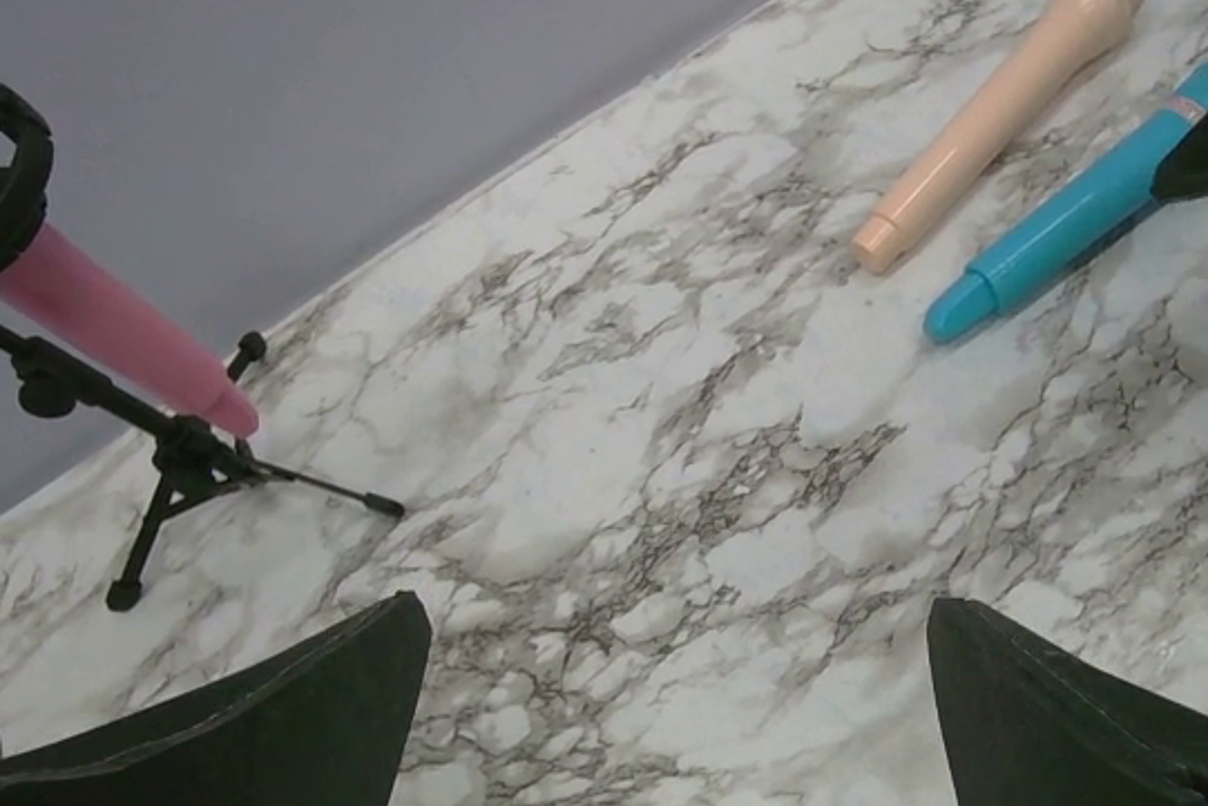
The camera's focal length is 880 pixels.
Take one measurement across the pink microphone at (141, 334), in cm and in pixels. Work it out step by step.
True size ≈ 3.0 cm
Edges: (114, 370), (158, 313)
Apparent size = √((158 - 114)² + (370 - 313)²) = 72 px
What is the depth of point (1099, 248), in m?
0.471
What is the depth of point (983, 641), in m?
0.122
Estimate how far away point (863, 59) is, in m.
0.565
